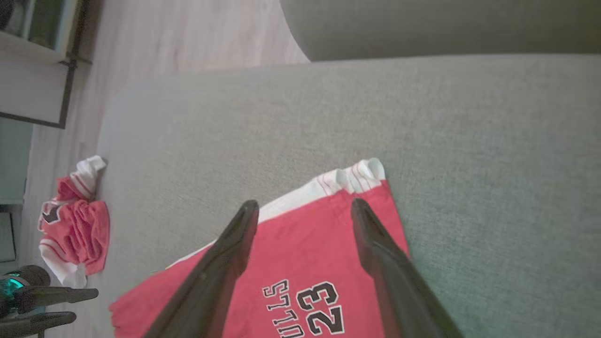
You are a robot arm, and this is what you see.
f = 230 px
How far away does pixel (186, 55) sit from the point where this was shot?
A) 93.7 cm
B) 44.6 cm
A
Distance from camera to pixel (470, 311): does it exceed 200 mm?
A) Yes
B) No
B
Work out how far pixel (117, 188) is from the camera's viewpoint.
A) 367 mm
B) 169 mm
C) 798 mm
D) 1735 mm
A
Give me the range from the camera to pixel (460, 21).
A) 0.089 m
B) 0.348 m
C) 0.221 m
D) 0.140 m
C
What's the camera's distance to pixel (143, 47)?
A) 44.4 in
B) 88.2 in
A
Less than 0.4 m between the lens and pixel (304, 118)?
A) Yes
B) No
A
